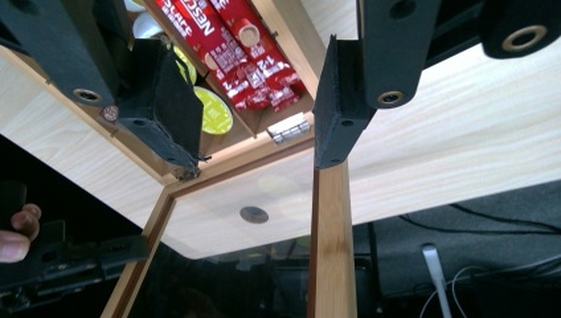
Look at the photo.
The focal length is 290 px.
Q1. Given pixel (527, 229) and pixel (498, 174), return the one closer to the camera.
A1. pixel (498, 174)

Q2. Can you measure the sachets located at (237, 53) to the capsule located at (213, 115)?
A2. 6.6 centimeters

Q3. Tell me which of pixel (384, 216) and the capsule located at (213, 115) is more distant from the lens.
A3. pixel (384, 216)

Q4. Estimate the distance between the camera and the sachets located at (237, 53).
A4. 21.5 centimeters

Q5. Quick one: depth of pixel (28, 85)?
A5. 36.3 centimeters

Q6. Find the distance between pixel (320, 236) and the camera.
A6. 15.9 centimeters

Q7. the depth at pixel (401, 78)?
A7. 6.2 centimeters

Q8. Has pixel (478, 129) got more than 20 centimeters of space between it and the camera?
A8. yep

